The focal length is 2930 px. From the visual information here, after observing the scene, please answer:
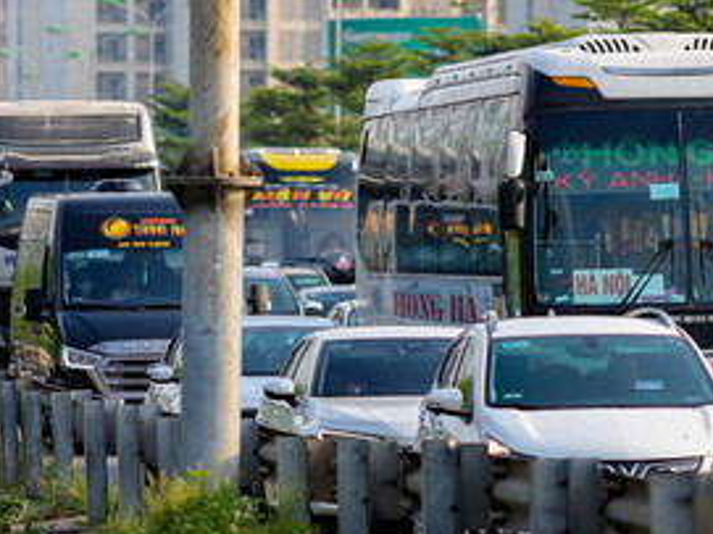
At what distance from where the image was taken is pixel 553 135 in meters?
24.8

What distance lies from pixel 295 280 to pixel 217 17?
28.3 meters

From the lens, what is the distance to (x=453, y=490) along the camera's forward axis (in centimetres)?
1155

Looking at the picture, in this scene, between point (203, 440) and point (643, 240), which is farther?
point (643, 240)

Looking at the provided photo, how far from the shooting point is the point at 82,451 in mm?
22627

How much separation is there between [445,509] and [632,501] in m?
1.42

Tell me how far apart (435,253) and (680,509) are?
1989 cm

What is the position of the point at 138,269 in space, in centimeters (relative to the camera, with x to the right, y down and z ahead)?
(-235, 3, 3158)

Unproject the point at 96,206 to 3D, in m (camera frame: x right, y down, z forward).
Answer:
(-2.83, -0.66, 31.88)

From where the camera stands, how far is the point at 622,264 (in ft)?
81.0

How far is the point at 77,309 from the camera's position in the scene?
31120 millimetres

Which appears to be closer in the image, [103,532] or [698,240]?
[103,532]

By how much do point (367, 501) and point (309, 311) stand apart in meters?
23.2

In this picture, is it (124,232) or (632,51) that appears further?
(124,232)

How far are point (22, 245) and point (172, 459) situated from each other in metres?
16.1

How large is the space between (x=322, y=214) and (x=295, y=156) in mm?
1048

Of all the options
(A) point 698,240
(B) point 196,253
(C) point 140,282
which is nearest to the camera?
(B) point 196,253

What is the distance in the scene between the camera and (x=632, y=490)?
10.3m

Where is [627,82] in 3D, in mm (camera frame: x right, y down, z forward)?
(2274, -1550, 24855)

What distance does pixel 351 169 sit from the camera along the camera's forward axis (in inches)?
1872

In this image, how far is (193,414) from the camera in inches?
582

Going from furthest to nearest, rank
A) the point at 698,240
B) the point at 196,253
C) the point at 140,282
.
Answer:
the point at 140,282, the point at 698,240, the point at 196,253

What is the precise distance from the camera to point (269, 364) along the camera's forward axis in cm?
2496
